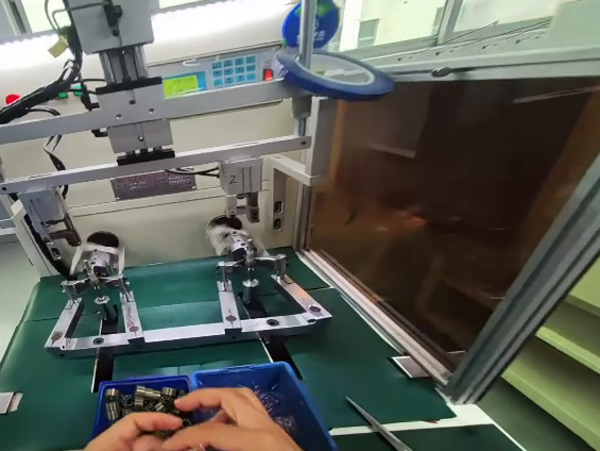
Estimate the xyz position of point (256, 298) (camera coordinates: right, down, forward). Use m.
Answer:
(-0.071, 0.174, 0.624)

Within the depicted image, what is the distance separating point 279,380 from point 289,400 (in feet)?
0.094

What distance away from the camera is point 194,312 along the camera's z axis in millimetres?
596

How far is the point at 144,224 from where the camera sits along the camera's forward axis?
0.637 meters

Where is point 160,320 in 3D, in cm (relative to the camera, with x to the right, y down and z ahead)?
(-24.4, 24.3, 59.1)

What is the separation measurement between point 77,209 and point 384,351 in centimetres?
60.1

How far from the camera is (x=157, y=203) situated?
61.8 centimetres

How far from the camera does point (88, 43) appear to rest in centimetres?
28.5

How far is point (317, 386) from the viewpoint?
48.1 cm

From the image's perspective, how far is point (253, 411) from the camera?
282 millimetres

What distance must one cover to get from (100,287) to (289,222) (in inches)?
17.32

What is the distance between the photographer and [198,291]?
25.77 inches

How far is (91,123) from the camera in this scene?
1.044ft

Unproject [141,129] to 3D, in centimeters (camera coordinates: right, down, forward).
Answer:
(-16.6, -14.8, 35.3)

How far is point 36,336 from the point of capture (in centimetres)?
46.6
